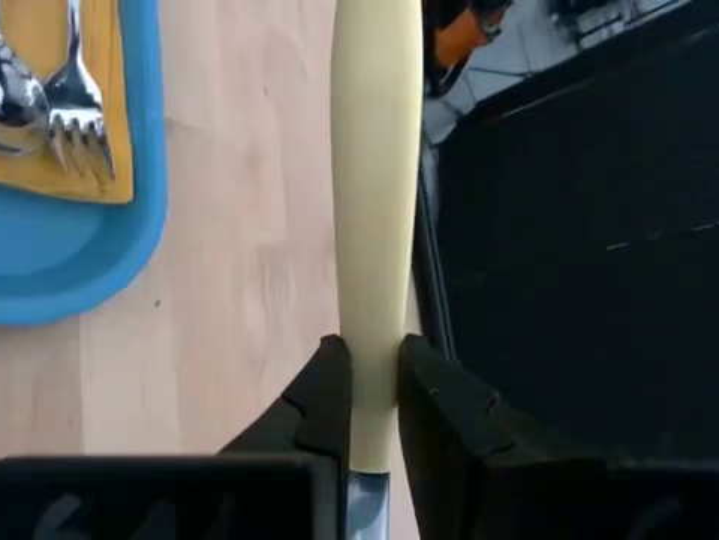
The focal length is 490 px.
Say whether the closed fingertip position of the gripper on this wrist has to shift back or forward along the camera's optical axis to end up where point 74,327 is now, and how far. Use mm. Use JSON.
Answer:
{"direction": "forward", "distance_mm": 88}

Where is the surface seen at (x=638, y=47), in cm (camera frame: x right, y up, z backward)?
(128.6, 103.0, -232.8)

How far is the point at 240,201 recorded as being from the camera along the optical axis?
29.5cm

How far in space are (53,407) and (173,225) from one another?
0.106m

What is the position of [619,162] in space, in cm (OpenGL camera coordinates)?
(106.8, 44.3, -207.5)

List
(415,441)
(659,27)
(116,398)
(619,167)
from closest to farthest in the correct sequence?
(415,441)
(116,398)
(619,167)
(659,27)

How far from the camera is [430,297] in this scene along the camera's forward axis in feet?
1.465

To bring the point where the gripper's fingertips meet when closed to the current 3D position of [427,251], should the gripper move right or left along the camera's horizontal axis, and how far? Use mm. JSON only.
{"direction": "right", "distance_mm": 60}

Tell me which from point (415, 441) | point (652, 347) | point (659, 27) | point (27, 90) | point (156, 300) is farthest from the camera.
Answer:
point (659, 27)

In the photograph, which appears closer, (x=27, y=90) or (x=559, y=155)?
(x=27, y=90)

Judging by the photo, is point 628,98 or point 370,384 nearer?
point 370,384

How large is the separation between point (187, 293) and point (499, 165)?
237.5 cm

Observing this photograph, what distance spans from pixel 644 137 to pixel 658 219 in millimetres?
401

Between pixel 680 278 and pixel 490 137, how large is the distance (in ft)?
3.766

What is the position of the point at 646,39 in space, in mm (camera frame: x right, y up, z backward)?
(1324, 1067, -2337)

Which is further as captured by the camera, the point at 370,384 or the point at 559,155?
the point at 559,155

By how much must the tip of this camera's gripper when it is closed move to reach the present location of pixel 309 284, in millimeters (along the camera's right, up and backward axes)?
(-37, 9, -222)

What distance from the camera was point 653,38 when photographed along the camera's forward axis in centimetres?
230.5

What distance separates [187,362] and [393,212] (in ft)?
0.588

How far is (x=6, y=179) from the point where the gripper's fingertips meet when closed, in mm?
161

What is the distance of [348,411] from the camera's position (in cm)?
7.7

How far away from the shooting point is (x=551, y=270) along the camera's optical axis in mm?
2045

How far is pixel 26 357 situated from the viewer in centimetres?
18.0

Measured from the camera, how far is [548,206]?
2.179m

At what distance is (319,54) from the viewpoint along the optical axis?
0.403 meters

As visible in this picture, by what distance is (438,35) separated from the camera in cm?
247.9

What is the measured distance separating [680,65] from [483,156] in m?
0.867
